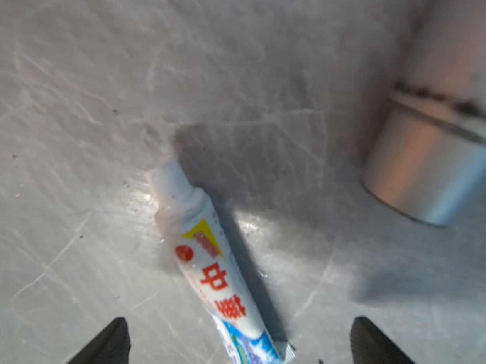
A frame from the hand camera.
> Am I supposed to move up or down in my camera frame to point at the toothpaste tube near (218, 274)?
up
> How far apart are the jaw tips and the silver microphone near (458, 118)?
9 cm
